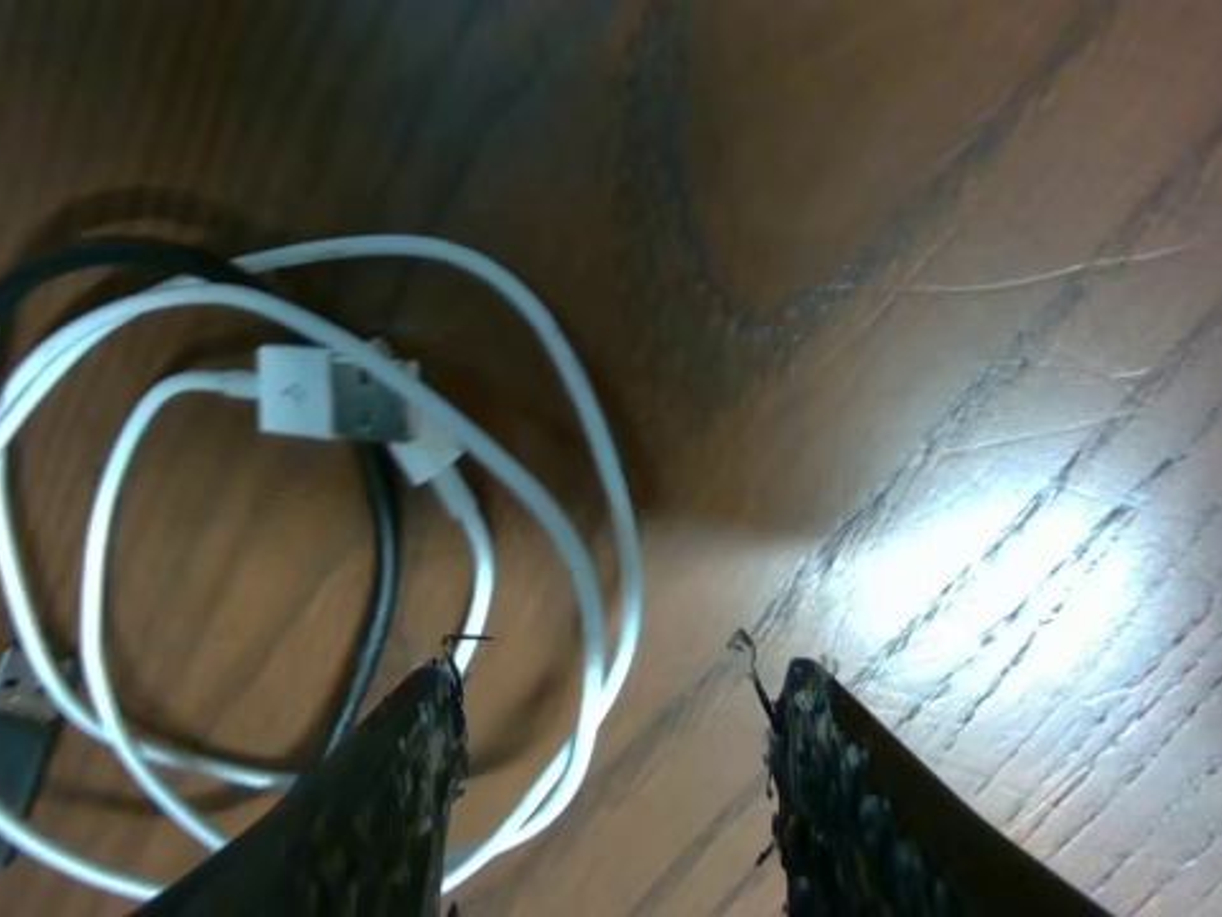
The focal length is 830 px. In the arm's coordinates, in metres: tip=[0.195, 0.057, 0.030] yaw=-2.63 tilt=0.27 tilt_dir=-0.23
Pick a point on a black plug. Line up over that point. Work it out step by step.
Black plug: pixel (8, 737)
Spot straight below the gripper: (658, 601)
Error right in the picture ~ -0.129 m
Error up in the picture ~ -0.039 m
Picture right, in the arm's axes = (cos(yaw), sin(yaw)) = (cos(-2.63), sin(-2.63)) = (-0.872, -0.490)
Picture up, in the arm's axes = (-sin(yaw), cos(yaw)) = (0.490, -0.872)
Move = error right * picture right + error up * picture up = -0.129 * (-0.872, -0.490) + (-0.039) * (0.490, -0.872) = (0.093, 0.097) m
Target = tip + move = (0.195, 0.057) + (0.093, 0.097) = (0.288, 0.154) m
Distance to move = sqrt(0.093**2 + 0.097**2) = 0.134 m
Lined up already (within 0.02 m)? 0.134 >= 0.02, so no
